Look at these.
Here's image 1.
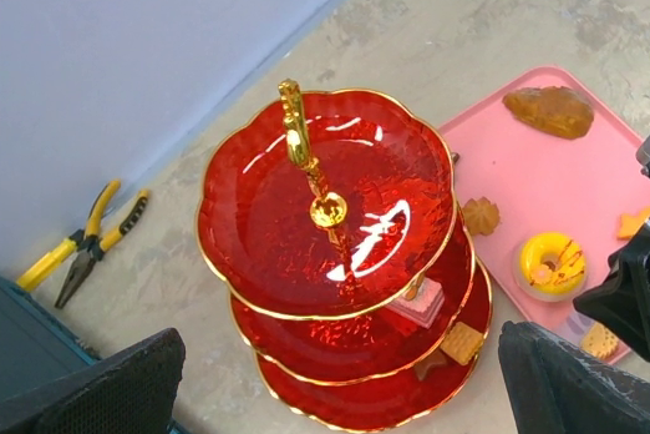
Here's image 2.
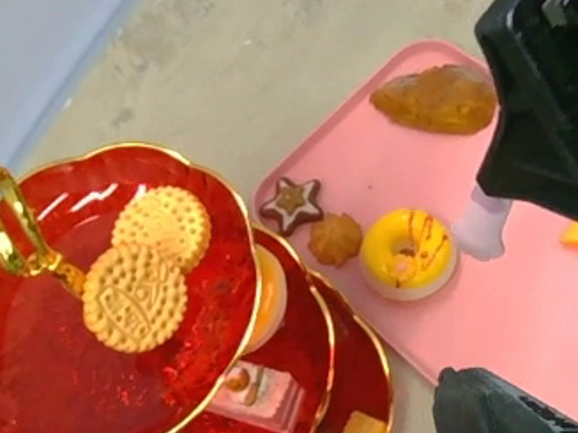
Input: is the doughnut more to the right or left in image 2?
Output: Right.
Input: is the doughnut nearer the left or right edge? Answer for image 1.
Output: Right.
